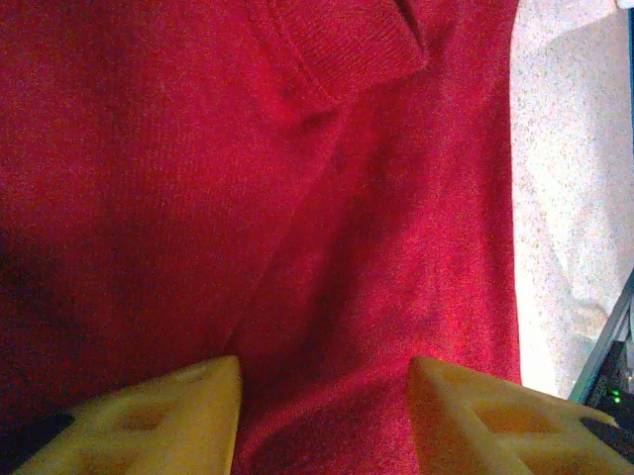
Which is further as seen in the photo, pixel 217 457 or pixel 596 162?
pixel 596 162

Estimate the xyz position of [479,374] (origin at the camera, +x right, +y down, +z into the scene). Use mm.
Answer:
(34, 28, 79)

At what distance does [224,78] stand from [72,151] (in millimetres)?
40

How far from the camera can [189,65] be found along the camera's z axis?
0.297 ft

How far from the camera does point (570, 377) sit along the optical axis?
0.312 meters

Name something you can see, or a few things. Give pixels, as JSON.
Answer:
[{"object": "ribbed band", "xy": [347, 48]}]

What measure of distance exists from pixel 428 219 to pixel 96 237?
4.49 inches

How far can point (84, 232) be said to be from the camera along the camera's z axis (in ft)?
0.260

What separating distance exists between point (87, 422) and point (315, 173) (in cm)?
8.8

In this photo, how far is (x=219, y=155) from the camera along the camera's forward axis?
3.82 inches

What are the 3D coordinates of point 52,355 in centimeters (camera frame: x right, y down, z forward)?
(-5.1, 2.3, 7.4)

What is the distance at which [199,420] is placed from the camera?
0.066m

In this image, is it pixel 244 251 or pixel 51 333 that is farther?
pixel 244 251

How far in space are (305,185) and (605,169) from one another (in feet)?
1.300

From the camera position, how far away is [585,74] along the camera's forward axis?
33.1cm

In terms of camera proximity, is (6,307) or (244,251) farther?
(244,251)

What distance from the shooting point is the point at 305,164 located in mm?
120

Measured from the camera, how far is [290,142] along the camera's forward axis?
0.116 meters
